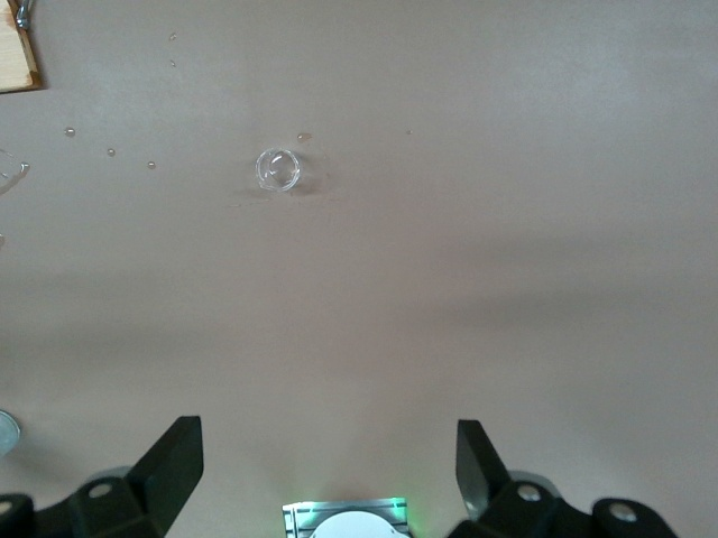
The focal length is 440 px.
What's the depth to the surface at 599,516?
I'd estimate 3.8 inches.
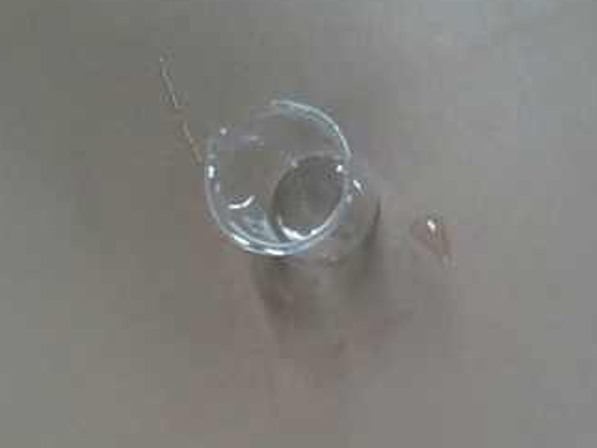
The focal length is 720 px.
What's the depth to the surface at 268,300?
I'd estimate 11.1 inches.
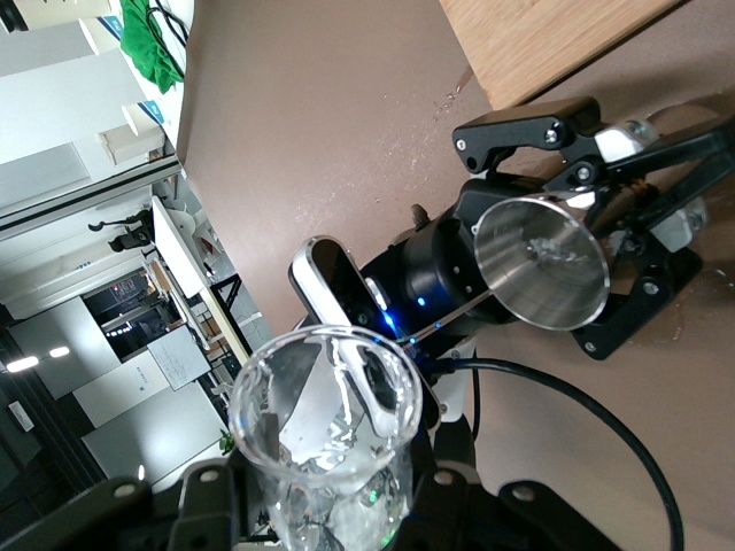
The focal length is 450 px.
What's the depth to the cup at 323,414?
I'd estimate 6.1 inches.
